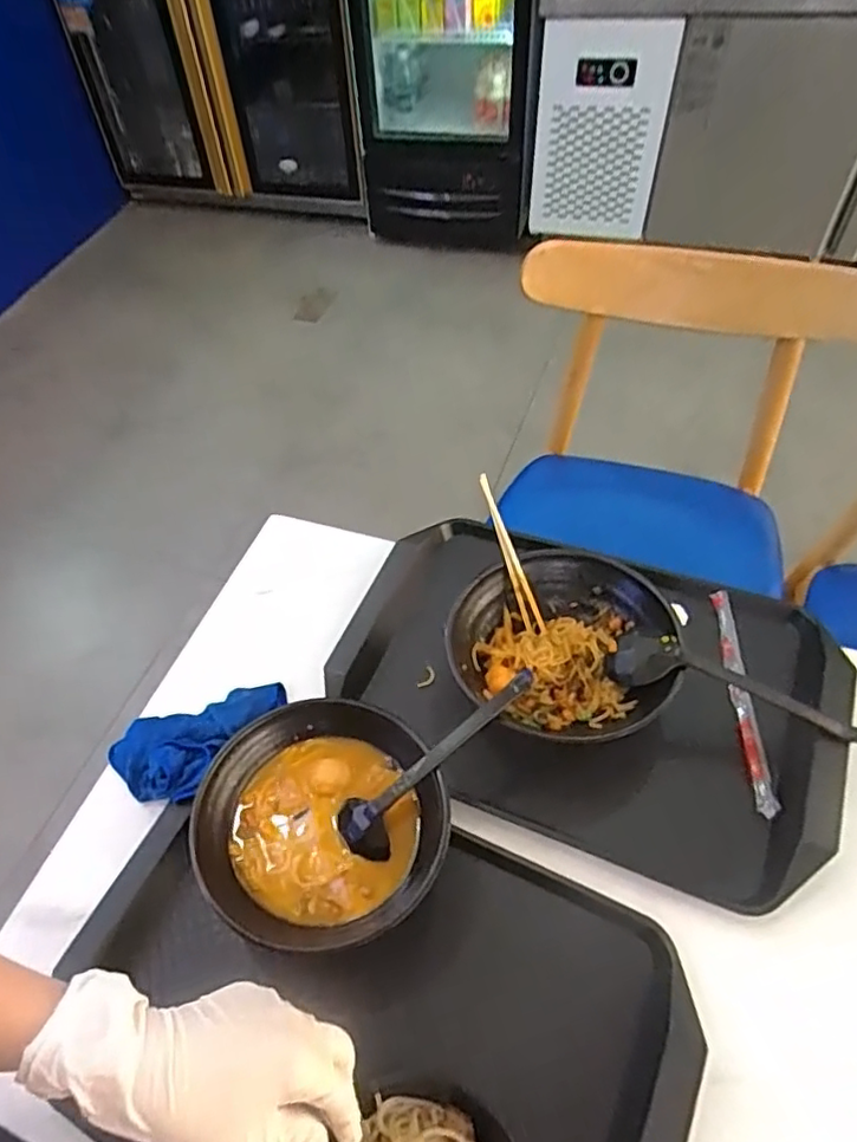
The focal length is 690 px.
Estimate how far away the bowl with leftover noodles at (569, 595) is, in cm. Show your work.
Opposite edges: (444, 632), (674, 632)
Actual size ≈ 20.1 cm
Size in pixels = 674 - 444 = 230 px
Depth = focal length × actual size / size in pixels = 690 × 20.1 / 230 = 60.3 cm
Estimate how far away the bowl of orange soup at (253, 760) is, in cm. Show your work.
Opposite edges: (188, 825), (451, 825)
Actual size ≈ 20.5 cm
Size in pixels = 451 - 188 = 263 px
Depth = focal length × actual size / size in pixels = 690 × 20.5 / 263 = 53.8 cm
